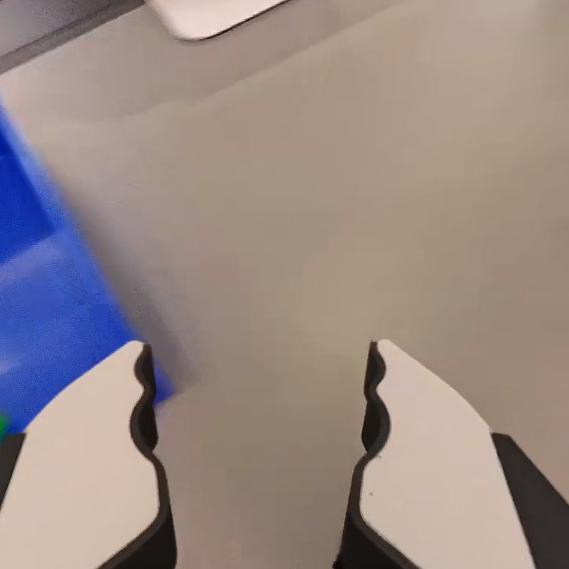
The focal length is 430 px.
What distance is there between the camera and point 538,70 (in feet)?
1.216

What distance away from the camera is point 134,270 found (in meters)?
0.308

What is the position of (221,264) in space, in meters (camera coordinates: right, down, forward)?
(-0.044, -0.010, 0.303)

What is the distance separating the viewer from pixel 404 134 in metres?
0.350

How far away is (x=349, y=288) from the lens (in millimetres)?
284

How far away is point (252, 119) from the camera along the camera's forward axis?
375 millimetres

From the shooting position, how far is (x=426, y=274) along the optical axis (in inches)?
11.21

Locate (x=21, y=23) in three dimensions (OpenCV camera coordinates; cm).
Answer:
(-26.4, -25.0, 48.3)

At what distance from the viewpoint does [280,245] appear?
12.11 inches

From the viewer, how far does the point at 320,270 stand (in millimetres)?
294

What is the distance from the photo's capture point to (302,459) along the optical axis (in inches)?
8.94
